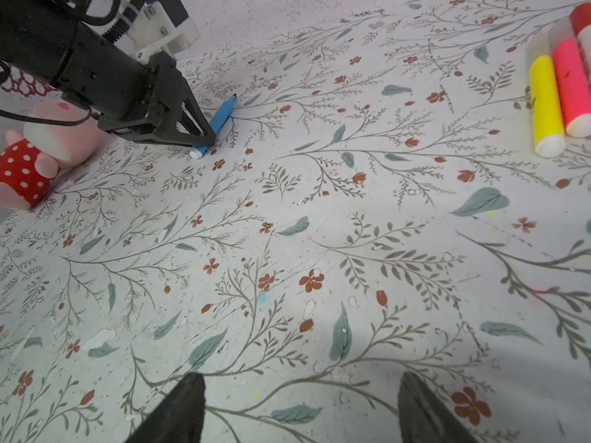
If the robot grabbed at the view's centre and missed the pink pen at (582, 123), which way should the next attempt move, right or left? Right
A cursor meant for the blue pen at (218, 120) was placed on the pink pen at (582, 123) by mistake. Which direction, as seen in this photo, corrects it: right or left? Left
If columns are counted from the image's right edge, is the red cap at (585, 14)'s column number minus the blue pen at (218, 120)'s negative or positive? Negative
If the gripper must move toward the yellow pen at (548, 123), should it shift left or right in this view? Right
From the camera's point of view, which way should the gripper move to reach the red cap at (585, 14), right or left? Right
